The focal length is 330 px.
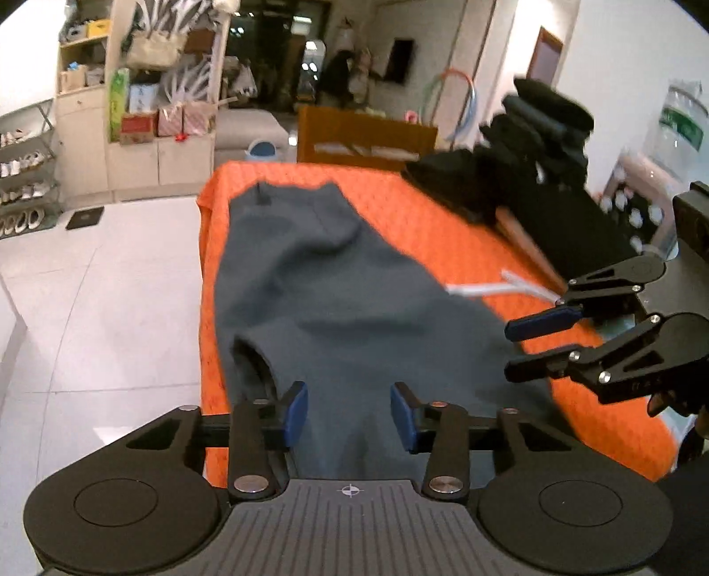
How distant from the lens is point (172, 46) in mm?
1507

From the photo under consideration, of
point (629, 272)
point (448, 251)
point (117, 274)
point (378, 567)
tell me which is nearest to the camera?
point (378, 567)

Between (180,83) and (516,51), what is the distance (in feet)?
9.042

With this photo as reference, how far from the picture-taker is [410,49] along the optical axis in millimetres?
3158

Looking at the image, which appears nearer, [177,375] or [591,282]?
[591,282]

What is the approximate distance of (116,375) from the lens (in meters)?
1.001

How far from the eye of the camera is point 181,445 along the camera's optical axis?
0.226ft

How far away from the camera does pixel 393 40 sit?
3373 mm

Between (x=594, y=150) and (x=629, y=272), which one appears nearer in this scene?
(x=629, y=272)

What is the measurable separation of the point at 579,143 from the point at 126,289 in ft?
5.901

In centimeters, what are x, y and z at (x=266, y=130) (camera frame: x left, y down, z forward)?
(65.5, -137.5, 230.5)

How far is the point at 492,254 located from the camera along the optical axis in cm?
54.4

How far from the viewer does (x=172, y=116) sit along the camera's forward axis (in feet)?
5.754

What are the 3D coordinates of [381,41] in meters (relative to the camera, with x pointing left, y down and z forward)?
(-0.455, -3.749, 3.626)

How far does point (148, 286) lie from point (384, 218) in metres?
1.312

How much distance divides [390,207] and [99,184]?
2.351 m

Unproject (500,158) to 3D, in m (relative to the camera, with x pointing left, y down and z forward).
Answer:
(-0.267, -0.259, 0.505)

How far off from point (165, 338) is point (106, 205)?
59.14 inches

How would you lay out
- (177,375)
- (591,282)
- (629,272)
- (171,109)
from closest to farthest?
1. (629,272)
2. (591,282)
3. (177,375)
4. (171,109)

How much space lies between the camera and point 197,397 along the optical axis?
3.397ft

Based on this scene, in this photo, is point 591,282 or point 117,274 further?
point 117,274

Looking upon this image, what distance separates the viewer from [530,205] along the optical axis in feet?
1.675

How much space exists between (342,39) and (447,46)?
92.08 inches
